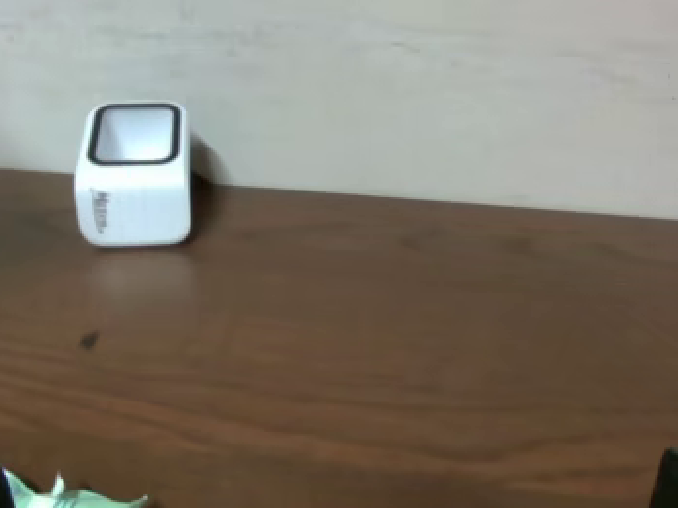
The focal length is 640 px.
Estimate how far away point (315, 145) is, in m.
0.603
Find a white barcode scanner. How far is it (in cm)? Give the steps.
Position in the image: (133, 172)
Opposite edges: (75, 174), (188, 174)
Size in the image = 188 - 75 = 113 px
Real size ~ 8.6 cm
Distance from the camera = focal length * real size / size in the image = 640 * 8.6 / 113 = 48.7 cm
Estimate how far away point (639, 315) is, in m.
0.449
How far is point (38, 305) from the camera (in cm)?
43.8
